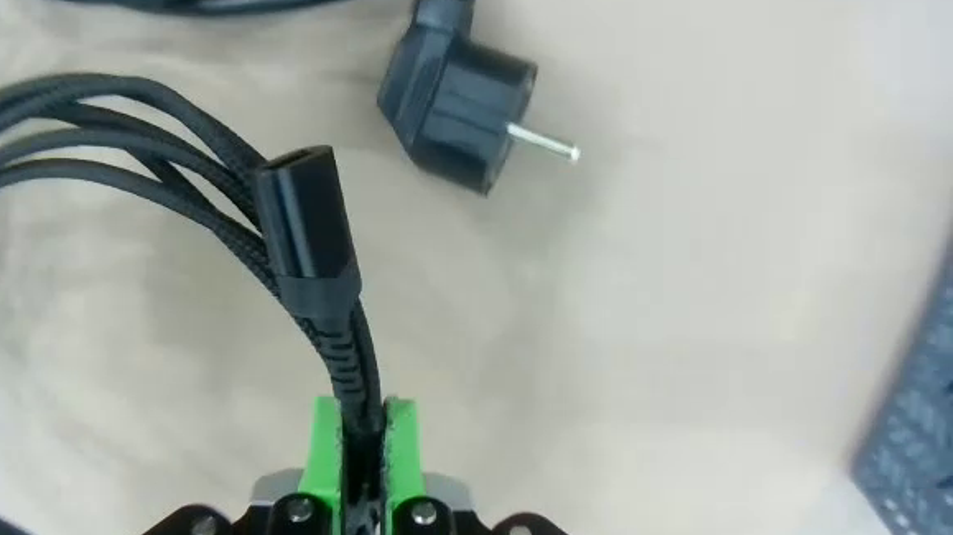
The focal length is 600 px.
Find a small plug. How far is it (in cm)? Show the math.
Position in the image: (453, 96)
Opposite edges: (383, 115), (506, 54)
Apparent size = sqrt((506 - 383)**2 + (115 - 54)**2) = 137 px
Real size ~ 3.4 cm
Distance from the camera = focal length * real size / apparent size = 600 * 3.4 / 137 = 14.9 cm
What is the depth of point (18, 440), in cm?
20.5
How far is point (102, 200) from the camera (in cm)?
17.2
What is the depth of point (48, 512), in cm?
22.0
